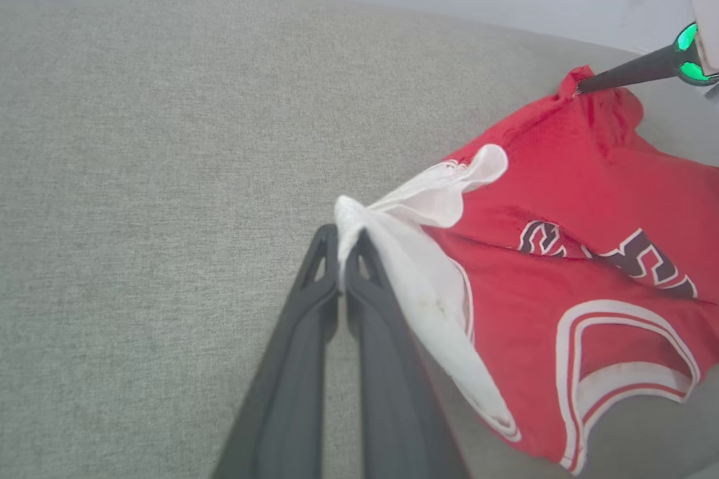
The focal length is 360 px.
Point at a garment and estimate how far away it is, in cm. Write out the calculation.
Pixel: (605, 247)
Edge pixels: (491, 127), (680, 401)
Apparent size = √((680 − 491)² + (401 − 127)²) = 333 px
True size ≈ 24.8 cm
Distance = focal length × true size ÷ apparent size = 360 × 24.8 ÷ 333 = 26.8 cm
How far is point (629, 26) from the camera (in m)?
0.743
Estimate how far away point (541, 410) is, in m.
0.203
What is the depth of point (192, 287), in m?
0.196
